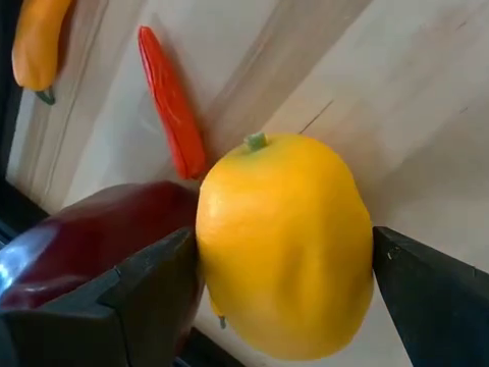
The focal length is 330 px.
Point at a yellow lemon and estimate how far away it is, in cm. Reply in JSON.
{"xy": [284, 245], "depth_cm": 8.1}
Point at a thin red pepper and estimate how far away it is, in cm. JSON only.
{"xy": [172, 102], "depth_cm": 11.8}
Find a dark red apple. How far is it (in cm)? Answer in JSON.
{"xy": [83, 245], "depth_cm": 10.4}
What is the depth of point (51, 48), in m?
0.123
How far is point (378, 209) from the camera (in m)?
0.123
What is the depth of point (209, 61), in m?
0.115
